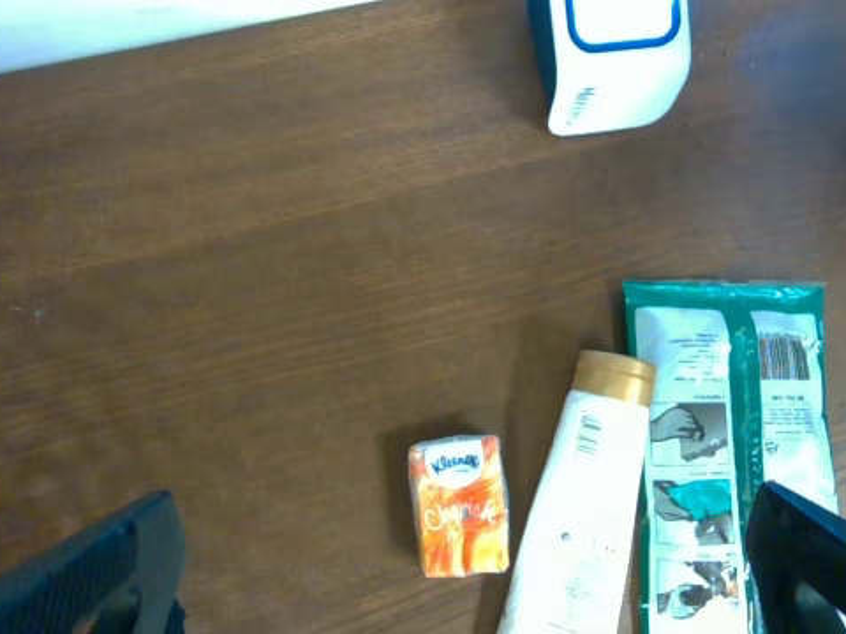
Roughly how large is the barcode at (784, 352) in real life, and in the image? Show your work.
True size ≈ 2.9 cm
Opposite edges: (784, 335), (784, 379)
Size in pixels = 379 - 335 = 44 px
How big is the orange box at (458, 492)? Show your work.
True size ≈ 7.9 cm
Opposite edges: (452, 437), (469, 575)
Size in pixels = √((469 - 452)² + (575 - 437)²) = 139 px
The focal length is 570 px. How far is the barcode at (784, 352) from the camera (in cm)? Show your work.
Depth = focal length × true size / size in pixels = 570 × 2.9 / 44 = 37.6 cm
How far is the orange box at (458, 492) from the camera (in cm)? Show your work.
Depth = focal length × true size / size in pixels = 570 × 7.9 / 139 = 32.4 cm
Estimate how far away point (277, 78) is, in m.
0.401
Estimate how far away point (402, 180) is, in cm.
39.5
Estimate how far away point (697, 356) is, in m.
0.370
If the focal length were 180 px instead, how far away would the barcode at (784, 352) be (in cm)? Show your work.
Depth = focal length × true size / size in pixels = 180 × 2.9 / 44 = 11.9 cm
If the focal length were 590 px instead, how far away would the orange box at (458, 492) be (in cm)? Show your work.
Depth = focal length × true size / size in pixels = 590 × 7.9 / 139 = 33.5 cm
